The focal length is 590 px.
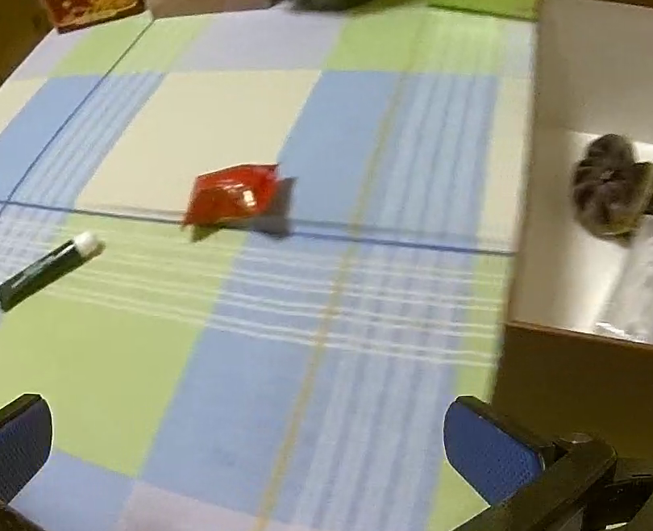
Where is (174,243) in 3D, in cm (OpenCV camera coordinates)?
(-9.9, -1.4, 38.7)

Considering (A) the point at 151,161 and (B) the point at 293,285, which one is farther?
(A) the point at 151,161

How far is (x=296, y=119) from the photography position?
446 mm

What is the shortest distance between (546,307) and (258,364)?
0.16 metres

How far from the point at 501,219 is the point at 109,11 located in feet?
1.59

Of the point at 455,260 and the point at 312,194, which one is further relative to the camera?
the point at 312,194

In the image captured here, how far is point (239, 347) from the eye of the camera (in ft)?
1.08

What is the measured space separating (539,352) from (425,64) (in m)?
0.34

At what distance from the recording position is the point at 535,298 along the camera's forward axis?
0.32 metres

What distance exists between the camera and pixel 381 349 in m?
0.32

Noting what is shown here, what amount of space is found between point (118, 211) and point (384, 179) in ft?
0.62

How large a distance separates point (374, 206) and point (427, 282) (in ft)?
0.23

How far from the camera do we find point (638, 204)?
300 millimetres

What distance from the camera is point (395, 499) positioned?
26.3cm

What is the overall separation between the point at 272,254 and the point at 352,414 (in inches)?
4.70

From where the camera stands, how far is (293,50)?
1.660 ft

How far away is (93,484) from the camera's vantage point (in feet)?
0.93

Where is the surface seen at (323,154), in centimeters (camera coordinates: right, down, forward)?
(-0.1, -7.7, 41.7)

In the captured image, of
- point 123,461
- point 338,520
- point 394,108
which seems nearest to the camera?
point 338,520

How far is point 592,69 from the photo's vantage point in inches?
13.65

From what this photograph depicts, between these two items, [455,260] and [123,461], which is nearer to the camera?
[123,461]

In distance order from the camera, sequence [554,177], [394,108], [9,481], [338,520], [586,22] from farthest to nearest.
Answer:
1. [394,108]
2. [554,177]
3. [586,22]
4. [338,520]
5. [9,481]

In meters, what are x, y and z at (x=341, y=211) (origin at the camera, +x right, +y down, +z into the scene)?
(0.010, -0.034, 0.381)
